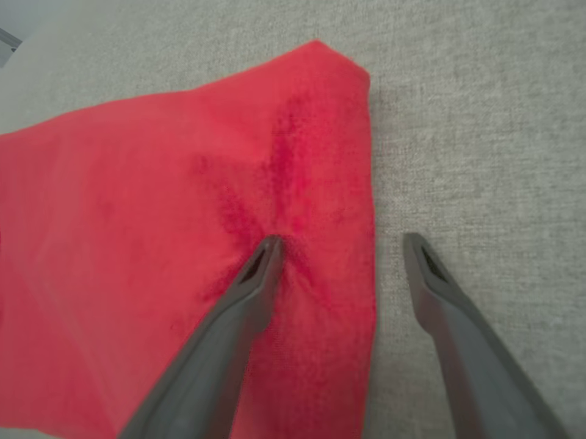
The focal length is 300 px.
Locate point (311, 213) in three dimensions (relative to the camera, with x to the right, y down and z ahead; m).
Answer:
(0.006, -0.002, 0.104)

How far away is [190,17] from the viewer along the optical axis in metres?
0.192

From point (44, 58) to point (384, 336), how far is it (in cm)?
38.8

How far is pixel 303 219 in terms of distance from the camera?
0.106 m

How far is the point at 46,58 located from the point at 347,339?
37.4 cm

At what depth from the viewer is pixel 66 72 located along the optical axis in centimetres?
25.9

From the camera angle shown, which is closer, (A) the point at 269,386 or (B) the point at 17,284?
(A) the point at 269,386

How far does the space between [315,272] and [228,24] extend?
14.9 cm

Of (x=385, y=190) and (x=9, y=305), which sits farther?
(x=9, y=305)

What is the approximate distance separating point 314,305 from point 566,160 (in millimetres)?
89

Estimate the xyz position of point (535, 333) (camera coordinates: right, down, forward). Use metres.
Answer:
(0.066, 0.032, 0.074)

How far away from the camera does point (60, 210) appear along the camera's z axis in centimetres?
16.6

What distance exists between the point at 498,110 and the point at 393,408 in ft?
0.331

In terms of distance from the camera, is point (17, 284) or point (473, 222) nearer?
point (473, 222)

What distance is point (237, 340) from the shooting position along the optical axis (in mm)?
74

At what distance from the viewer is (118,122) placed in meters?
0.154

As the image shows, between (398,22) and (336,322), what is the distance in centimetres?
11.9

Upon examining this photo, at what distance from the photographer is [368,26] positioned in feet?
0.405

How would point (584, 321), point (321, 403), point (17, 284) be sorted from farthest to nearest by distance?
point (17, 284) → point (321, 403) → point (584, 321)

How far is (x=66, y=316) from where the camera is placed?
158 millimetres

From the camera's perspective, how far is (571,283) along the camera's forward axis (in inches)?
2.86

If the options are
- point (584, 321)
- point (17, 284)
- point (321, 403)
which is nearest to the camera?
point (584, 321)

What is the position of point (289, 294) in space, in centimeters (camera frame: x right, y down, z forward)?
(-0.1, 2.6, 10.4)
